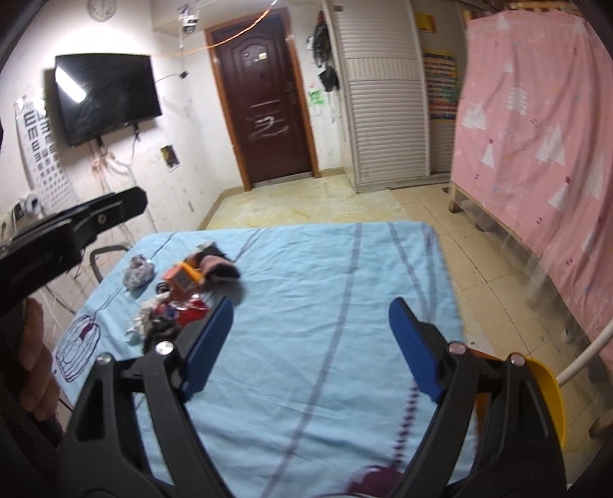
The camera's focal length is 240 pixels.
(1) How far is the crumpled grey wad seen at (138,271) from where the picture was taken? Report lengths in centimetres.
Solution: 30.2
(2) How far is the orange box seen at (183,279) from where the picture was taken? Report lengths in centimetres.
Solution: 22.9
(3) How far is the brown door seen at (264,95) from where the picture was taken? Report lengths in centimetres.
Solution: 216.8
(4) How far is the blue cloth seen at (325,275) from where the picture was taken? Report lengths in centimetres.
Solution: 26.7
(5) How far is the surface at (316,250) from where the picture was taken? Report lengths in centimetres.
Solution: 30.7
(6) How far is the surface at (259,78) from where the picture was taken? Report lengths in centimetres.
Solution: 205.0
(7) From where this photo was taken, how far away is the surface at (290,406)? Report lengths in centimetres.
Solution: 15.2
